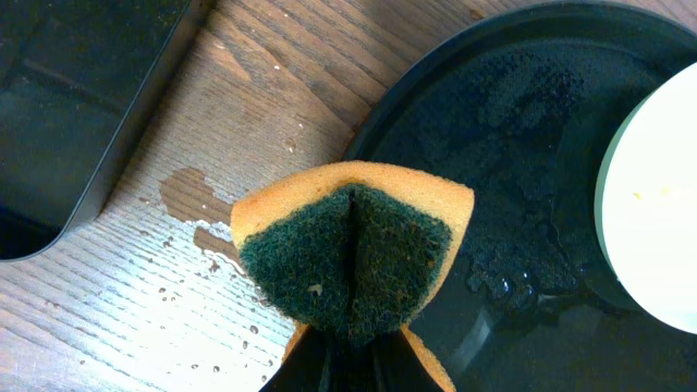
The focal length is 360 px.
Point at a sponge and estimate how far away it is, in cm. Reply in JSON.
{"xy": [350, 232], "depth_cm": 7.8}
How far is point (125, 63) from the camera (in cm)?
18.8
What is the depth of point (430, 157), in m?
0.22
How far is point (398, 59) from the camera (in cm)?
21.7
